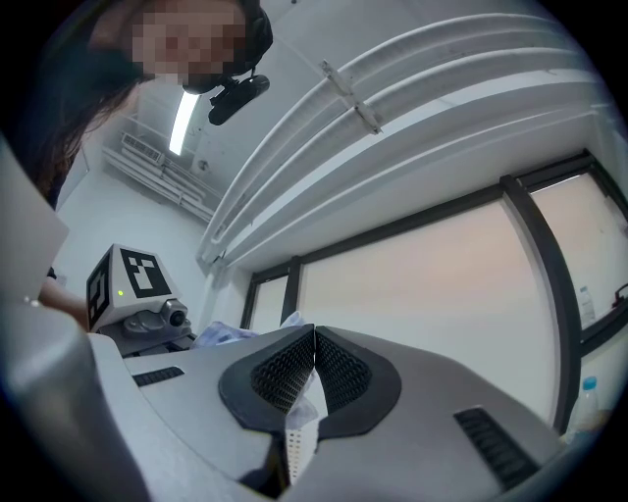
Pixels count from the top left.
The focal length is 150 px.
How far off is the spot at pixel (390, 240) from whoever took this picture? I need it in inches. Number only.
34.8
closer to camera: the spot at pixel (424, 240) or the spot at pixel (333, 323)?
spot at pixel (424, 240)
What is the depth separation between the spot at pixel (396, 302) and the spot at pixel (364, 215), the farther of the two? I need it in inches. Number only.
5.5
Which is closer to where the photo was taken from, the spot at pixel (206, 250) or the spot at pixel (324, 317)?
spot at pixel (324, 317)
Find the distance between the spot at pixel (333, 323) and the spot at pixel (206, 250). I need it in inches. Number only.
81.9
